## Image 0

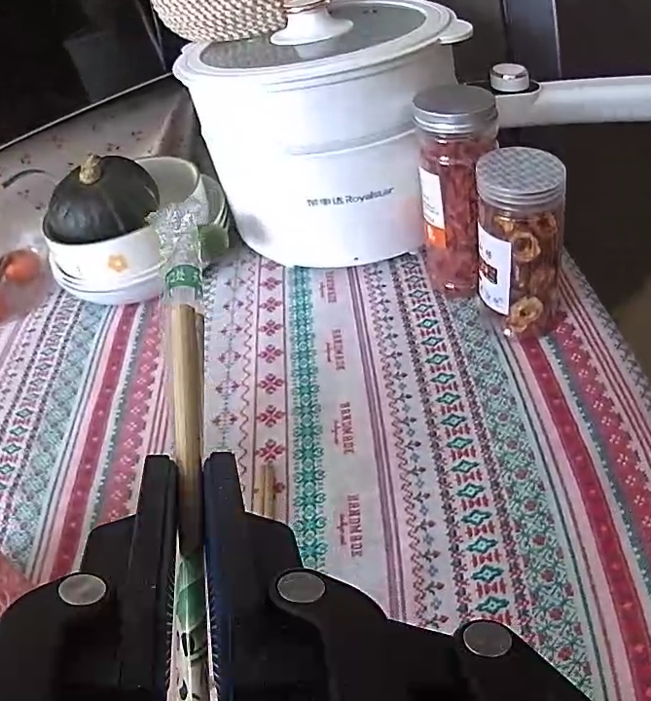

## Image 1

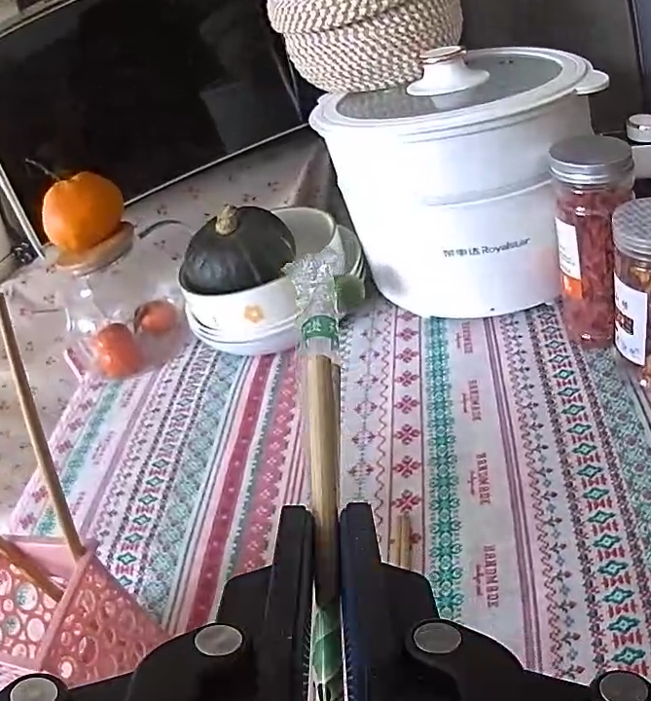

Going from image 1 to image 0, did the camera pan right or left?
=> Right
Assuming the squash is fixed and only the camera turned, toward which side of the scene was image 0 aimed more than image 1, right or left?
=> Right
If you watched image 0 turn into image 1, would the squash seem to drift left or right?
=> Right
